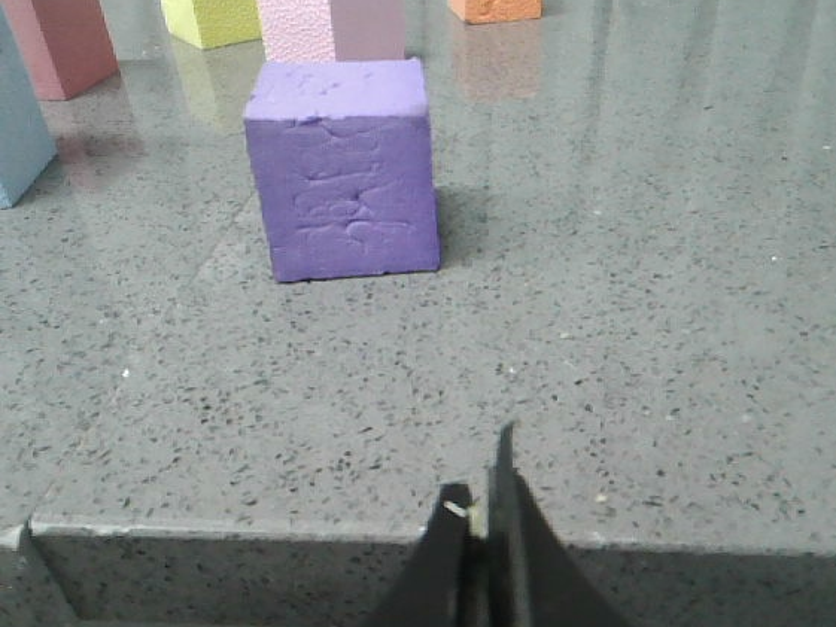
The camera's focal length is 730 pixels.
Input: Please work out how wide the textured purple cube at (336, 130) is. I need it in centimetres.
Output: 5.7 cm
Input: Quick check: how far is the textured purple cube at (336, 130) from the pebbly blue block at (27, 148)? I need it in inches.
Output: 7.4 in
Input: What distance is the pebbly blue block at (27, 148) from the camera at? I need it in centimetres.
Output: 33.4 cm
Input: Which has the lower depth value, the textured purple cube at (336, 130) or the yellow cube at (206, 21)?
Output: the textured purple cube
